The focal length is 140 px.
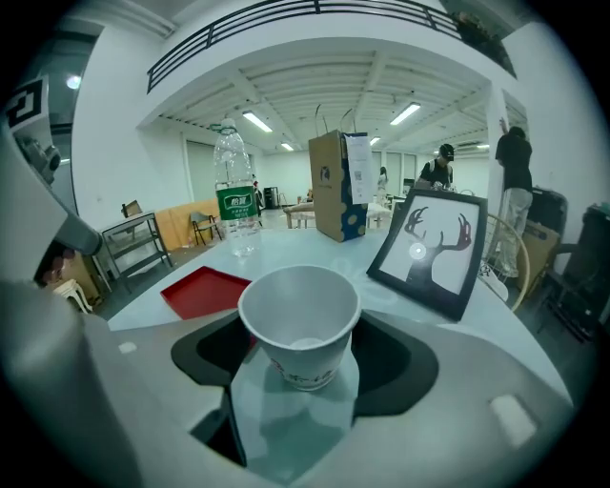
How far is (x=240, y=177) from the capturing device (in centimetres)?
28.1

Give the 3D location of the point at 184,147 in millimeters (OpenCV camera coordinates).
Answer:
(-2686, -2104, 2346)

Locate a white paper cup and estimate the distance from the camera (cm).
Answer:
[300, 319], 10.8 cm

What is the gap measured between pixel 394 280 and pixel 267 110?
3693 mm

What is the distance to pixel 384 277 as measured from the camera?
0.664 ft

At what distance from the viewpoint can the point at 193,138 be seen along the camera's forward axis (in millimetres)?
2536

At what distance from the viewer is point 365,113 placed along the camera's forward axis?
2539mm

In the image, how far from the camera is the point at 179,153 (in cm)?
229.8

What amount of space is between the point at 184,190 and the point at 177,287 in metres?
3.664

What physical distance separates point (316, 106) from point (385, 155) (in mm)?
3387

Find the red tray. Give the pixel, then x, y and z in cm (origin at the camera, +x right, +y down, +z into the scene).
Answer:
(205, 291), at (-16.4, 8.4, 20.6)

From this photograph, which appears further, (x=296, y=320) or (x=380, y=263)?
(x=380, y=263)

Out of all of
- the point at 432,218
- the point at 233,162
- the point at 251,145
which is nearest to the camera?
the point at 432,218

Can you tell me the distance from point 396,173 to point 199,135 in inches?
249.36

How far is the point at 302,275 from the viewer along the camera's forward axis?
104mm

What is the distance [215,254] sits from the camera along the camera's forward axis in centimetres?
34.2

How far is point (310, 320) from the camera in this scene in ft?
0.353

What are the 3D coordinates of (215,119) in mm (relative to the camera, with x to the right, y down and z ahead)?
(-2021, -2784, 2421)

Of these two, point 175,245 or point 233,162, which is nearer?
point 233,162
